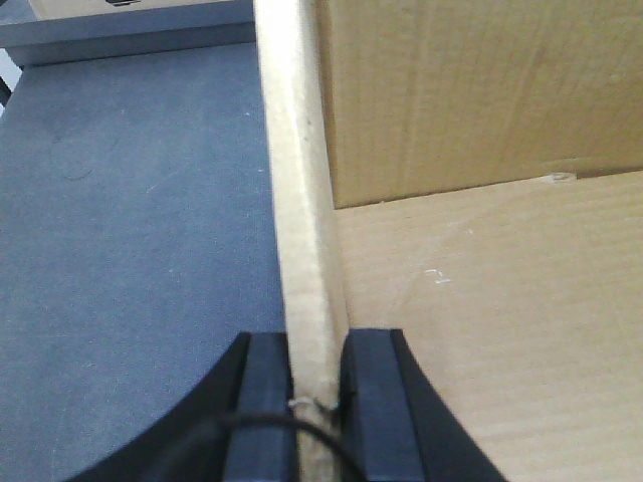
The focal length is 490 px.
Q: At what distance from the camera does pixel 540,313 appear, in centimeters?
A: The camera is 28.8 cm from pixel 540,313.
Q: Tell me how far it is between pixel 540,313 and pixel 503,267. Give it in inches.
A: Close to 1.3 in.
